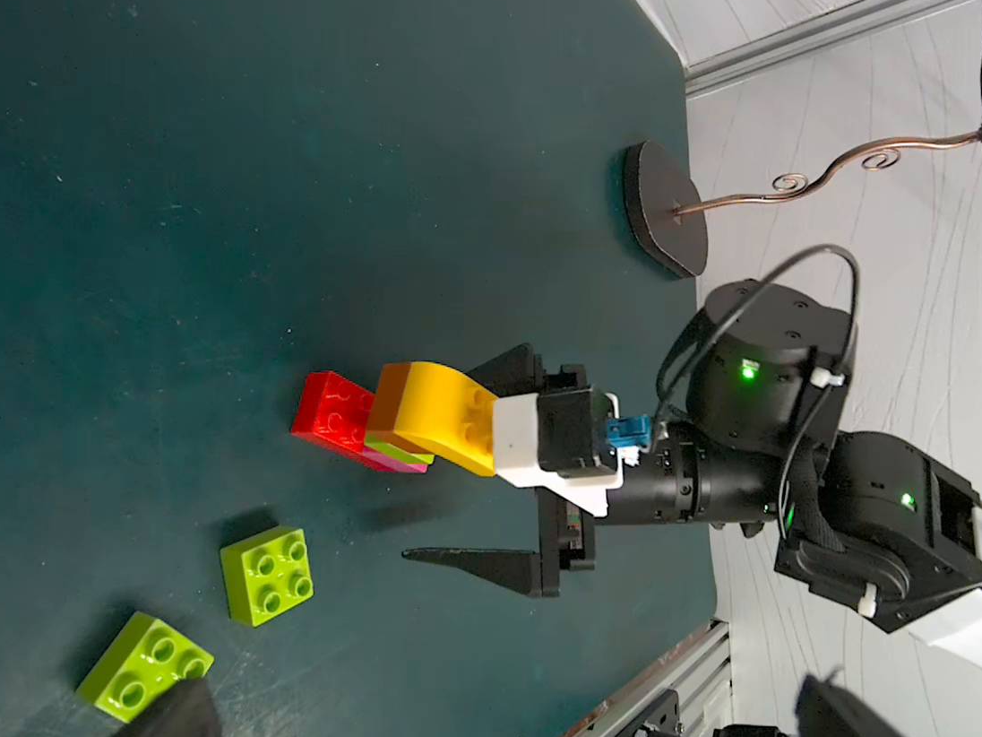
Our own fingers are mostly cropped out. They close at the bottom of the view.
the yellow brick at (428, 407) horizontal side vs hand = left
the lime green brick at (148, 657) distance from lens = 227 millimeters
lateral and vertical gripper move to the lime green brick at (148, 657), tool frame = 138 millimeters left, then 103 millimeters down
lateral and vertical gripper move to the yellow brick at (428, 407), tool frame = 36 millimeters left, then 39 millimeters down
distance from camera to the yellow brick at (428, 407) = 258 millimeters
